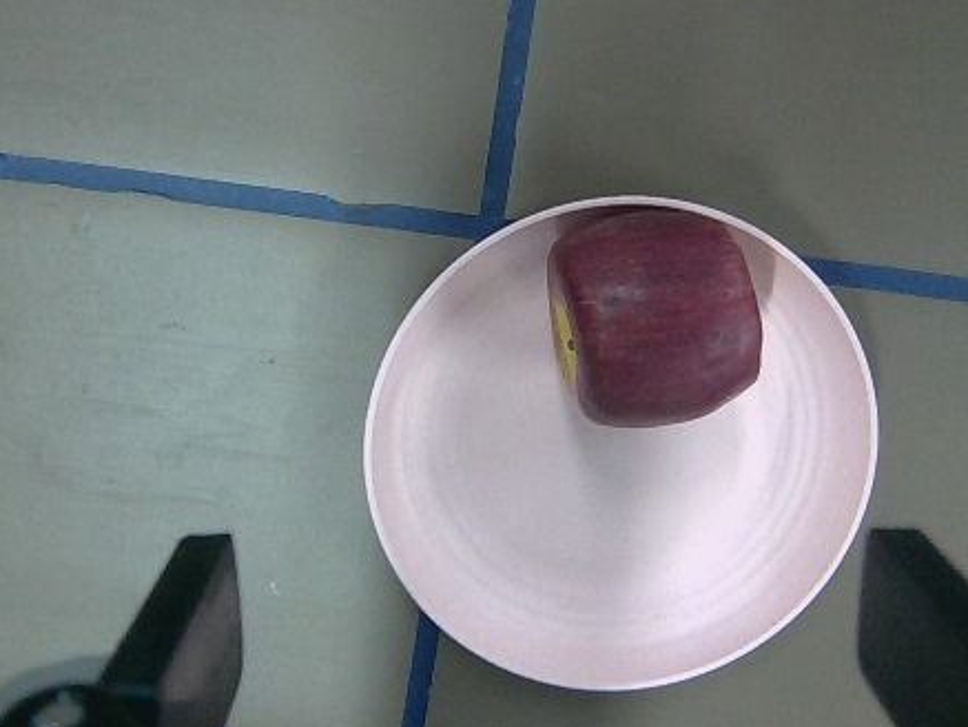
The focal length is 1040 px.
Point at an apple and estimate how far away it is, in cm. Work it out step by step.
Location: (658, 333)
Edges: (633, 209), (676, 422)
Apparent size = sqrt((676 - 633)^2 + (422 - 209)^2) = 217 px
Physical size: about 7.5 cm
Depth = focal length * physical size / apparent size = 1040 * 7.5 / 217 = 35.9 cm
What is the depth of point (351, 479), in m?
0.428
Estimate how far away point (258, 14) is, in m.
0.388
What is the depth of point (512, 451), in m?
0.422
